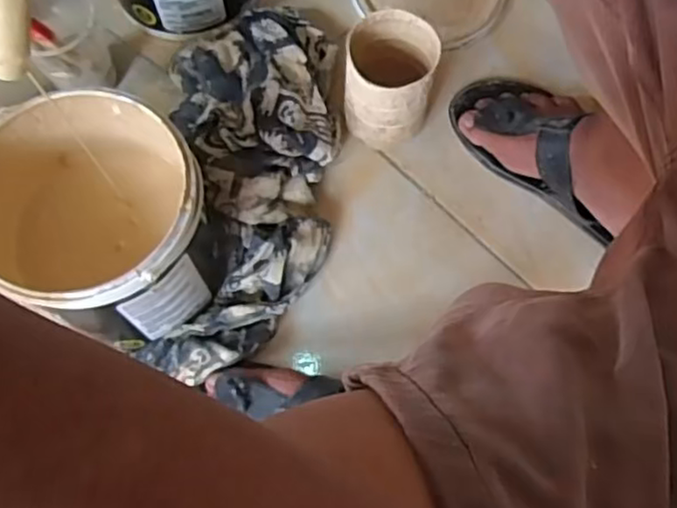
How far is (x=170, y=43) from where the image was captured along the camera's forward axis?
2.540 feet

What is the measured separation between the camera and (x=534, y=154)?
0.682 meters

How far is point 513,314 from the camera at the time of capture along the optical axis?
0.311m

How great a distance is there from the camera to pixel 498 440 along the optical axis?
21.4 centimetres

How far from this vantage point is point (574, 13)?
1.553 feet

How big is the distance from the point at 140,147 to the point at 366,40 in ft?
0.805

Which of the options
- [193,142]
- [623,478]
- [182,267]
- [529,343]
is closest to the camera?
[623,478]

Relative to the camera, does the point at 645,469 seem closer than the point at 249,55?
Yes

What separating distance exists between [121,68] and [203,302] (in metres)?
0.318

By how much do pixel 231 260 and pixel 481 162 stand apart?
0.285 m

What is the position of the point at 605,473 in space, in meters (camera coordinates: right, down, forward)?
(0.084, 0.069, 0.214)

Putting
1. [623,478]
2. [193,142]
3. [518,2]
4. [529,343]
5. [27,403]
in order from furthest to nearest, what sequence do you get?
[518,2], [193,142], [529,343], [623,478], [27,403]

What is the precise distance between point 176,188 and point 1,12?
0.273 meters

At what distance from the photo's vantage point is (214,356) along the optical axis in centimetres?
62.7

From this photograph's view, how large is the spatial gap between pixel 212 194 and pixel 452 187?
0.825ft

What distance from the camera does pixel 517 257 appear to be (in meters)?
0.702

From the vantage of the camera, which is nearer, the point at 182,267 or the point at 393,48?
the point at 182,267

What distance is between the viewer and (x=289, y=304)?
2.191 feet

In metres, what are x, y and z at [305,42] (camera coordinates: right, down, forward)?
(-0.036, -0.230, 0.743)

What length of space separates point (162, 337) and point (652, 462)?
485mm

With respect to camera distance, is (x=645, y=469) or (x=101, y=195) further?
(x=101, y=195)

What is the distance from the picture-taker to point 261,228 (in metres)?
0.675

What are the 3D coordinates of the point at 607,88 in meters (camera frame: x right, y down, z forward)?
(0.187, -0.115, 0.479)
